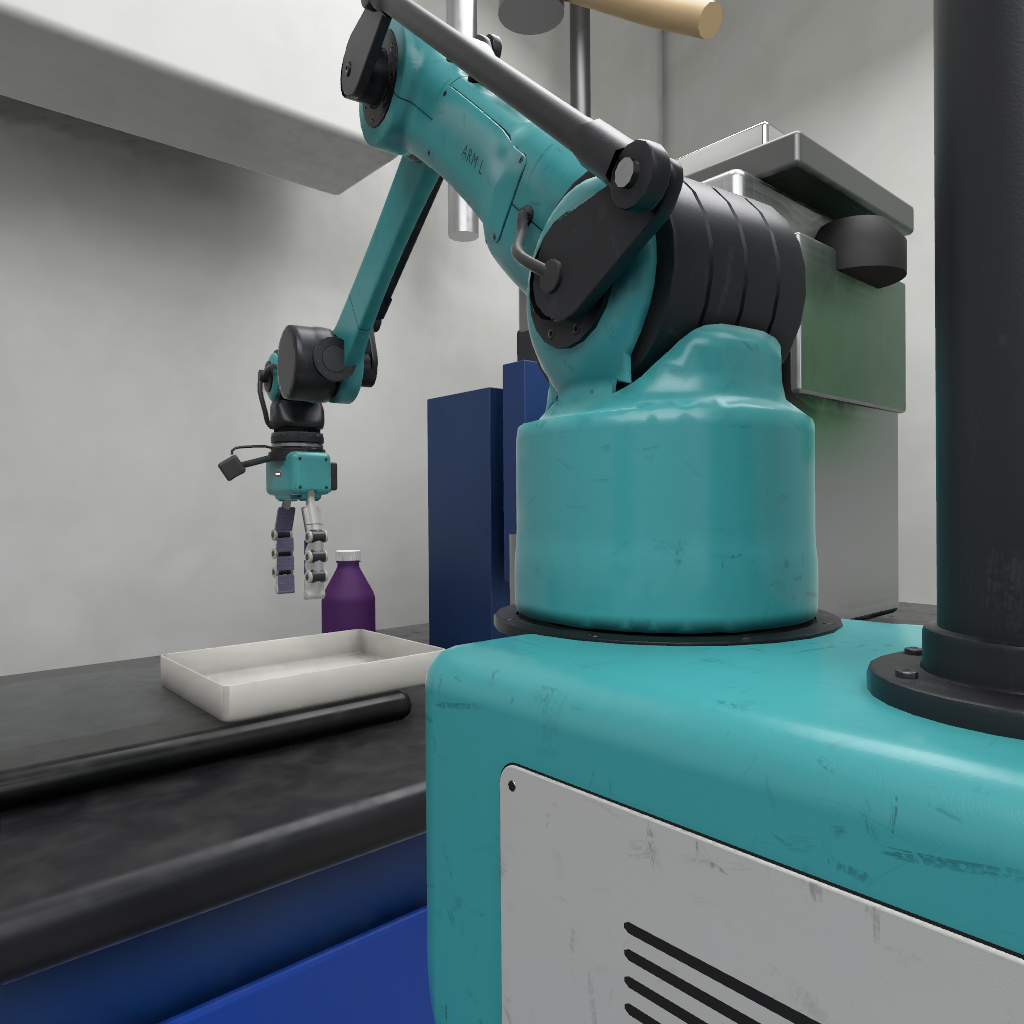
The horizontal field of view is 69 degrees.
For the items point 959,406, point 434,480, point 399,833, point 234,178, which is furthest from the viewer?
point 234,178

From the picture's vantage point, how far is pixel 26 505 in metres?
1.566

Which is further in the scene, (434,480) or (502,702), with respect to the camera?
(434,480)

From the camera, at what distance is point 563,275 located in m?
0.339

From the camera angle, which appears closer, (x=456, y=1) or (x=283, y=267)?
(x=283, y=267)

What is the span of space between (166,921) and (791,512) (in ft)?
1.678

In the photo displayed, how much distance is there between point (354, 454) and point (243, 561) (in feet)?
1.401

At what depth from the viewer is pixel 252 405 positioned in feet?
6.199

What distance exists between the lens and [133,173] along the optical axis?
1.704 metres

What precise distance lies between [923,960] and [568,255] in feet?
0.930

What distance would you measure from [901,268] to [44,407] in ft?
5.673

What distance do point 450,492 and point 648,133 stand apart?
2368 mm

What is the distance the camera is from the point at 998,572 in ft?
0.638

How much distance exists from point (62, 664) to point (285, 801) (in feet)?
4.101

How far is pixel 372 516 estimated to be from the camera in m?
2.122

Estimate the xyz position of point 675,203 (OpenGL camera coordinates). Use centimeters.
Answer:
(6.3, 12.0, -28.7)

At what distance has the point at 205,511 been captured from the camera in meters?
1.812

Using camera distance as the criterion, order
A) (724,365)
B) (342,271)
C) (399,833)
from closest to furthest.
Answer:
(724,365), (399,833), (342,271)

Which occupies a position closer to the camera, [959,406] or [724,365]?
[959,406]

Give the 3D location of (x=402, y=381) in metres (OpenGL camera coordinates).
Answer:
(-0.324, 0.386, -2.189)

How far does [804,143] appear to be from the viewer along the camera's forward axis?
122.0cm

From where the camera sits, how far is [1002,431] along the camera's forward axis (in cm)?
19.3

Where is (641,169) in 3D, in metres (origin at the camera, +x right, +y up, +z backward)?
(0.048, 0.128, -0.277)
